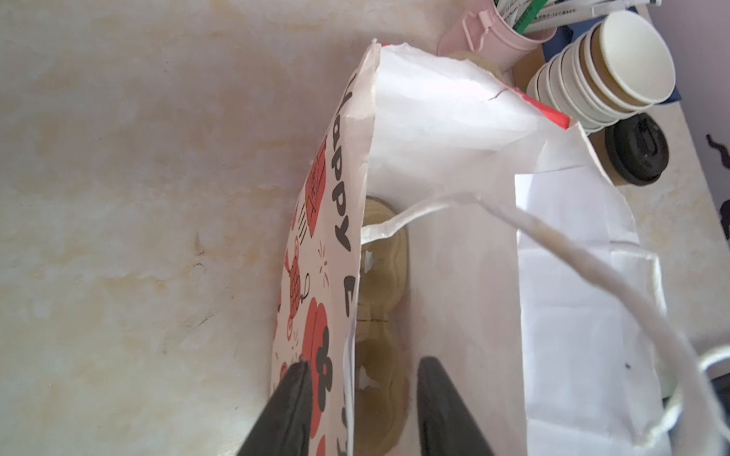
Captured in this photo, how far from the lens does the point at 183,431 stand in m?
0.312

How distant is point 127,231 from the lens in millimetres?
314

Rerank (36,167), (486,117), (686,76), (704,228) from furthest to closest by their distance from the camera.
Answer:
(686,76), (704,228), (36,167), (486,117)

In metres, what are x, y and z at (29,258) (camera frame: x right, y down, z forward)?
(-0.280, 0.023, 0.288)

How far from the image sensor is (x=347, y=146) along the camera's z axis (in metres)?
0.129

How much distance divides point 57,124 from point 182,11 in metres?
0.164

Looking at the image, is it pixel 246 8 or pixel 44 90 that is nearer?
pixel 44 90

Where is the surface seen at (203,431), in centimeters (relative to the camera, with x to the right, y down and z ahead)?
(-13.9, 16.2, 31.7)

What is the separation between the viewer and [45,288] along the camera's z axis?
11.42 inches

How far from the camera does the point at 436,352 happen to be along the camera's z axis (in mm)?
244

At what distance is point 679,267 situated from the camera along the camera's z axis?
21.51 inches

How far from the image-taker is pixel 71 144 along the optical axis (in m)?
0.306

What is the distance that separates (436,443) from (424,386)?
13 millimetres

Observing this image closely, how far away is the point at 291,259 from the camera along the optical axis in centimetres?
28.4

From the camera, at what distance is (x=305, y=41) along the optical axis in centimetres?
39.7

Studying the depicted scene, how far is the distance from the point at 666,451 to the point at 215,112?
1.344 ft

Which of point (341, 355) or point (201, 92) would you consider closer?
point (341, 355)

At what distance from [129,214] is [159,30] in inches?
7.30

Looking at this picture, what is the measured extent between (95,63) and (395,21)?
0.350 m

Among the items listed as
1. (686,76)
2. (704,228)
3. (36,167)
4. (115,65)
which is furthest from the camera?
(686,76)

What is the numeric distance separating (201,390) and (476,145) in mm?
301

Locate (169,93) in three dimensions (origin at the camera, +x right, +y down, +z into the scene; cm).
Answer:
(-20.1, -13.1, 34.0)

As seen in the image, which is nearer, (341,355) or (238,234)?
(341,355)
